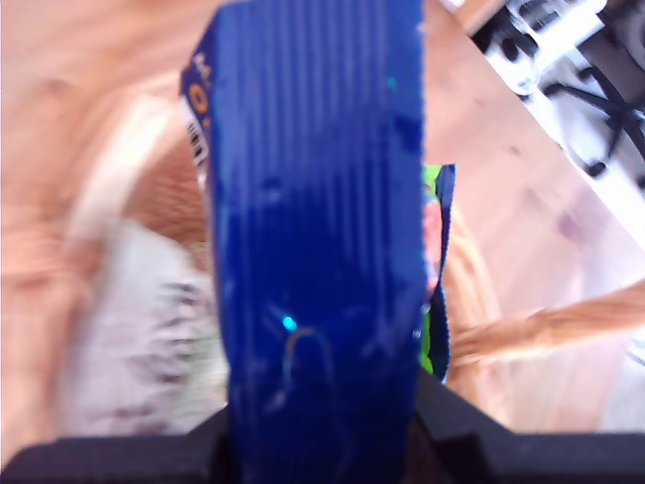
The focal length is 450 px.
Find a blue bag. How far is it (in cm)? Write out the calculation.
Location: (317, 232)
Endpoints: (213, 243), (423, 240)
Size in pixels = sqrt((423 - 213)^2 + (243 - 240)^2) = 210 px
Actual size: about 3.0 cm
Depth = focal length * actual size / size in pixels = 450 * 3.0 / 210 = 6.4 cm
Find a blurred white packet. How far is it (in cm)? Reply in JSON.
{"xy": [140, 342], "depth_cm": 16.7}
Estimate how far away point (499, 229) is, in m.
0.41
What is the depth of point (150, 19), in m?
0.32
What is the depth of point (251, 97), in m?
0.07
